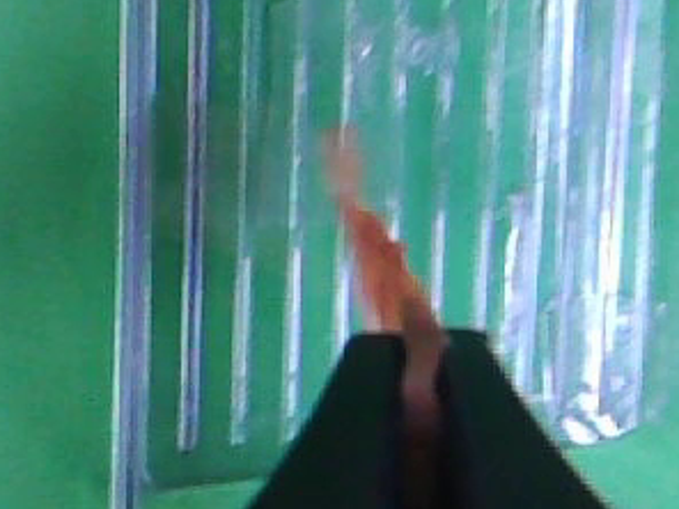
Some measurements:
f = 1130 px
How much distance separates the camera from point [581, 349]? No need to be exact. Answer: Approximately 27 cm
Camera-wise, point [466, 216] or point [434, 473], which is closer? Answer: Point [434, 473]
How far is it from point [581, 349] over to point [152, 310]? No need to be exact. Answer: Approximately 10 cm
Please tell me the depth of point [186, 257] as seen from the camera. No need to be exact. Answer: Approximately 24 cm
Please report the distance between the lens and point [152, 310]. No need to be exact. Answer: Approximately 24 cm
